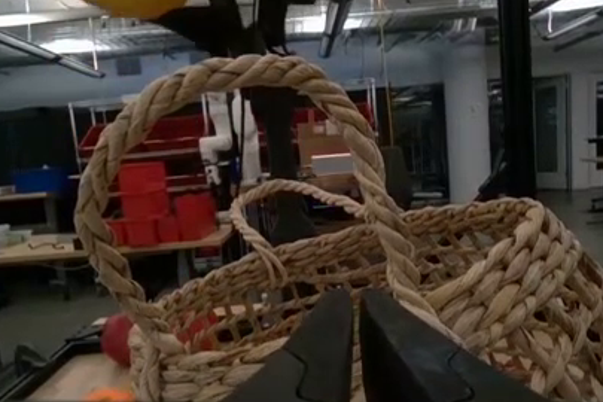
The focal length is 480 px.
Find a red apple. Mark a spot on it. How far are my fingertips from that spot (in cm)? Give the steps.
Where the fingertips would meet: at (362, 315), depth ~ 11.0 cm
Red apple: at (116, 328), depth ~ 69.5 cm
Ahead = object depth - fingertip depth = 69.5 - 11.0 = 58.5 cm
Right of the fingertips ~ -30.1 cm
Down from the fingertips ~ 12.1 cm
Straight-line distance = sqrt(ahead**2 + right**2 + down**2) = sqrt(58.5**2 + (-30.1)**2 + 12.1**2) = 66.9 cm
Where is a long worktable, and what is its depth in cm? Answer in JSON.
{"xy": [43, 249], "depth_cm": 228.5}
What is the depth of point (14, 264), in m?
2.17
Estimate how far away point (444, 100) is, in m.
4.60
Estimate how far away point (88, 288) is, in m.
4.20
